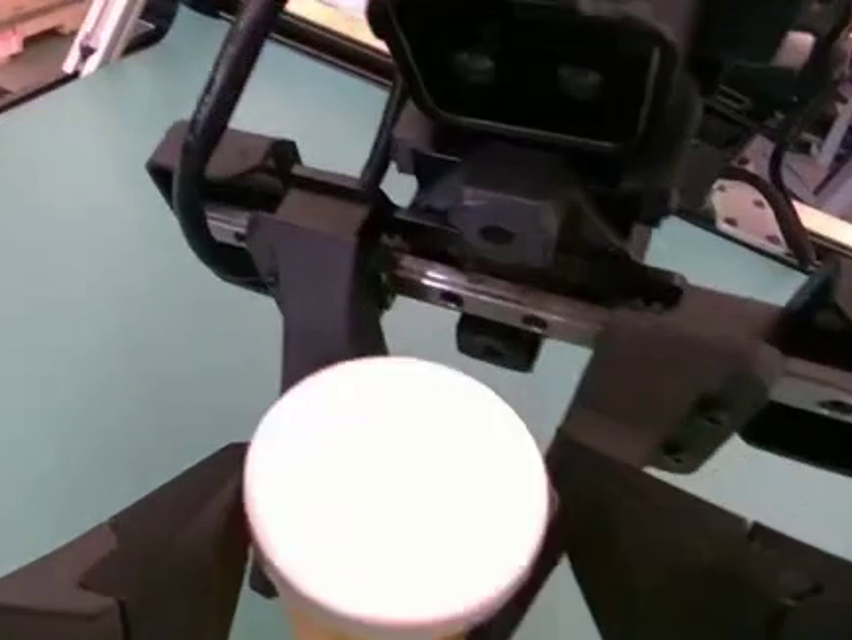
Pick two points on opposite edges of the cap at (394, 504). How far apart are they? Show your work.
Physical size ≈ 4.2 cm
Edges: (320, 371), (466, 634)
Apparent size = √((466 - 320)² + (634 - 371)²) = 301 px
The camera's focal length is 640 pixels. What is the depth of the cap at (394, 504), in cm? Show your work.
Distance from the camera = focal length · physical size / apparent size = 640 · 4.2 / 301 = 8.9 cm
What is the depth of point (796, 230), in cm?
41.6
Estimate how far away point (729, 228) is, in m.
0.42
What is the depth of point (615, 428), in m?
0.11
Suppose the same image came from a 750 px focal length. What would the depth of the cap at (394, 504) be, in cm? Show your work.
Distance from the camera = focal length · physical size / apparent size = 750 · 4.2 / 301 = 10.5 cm
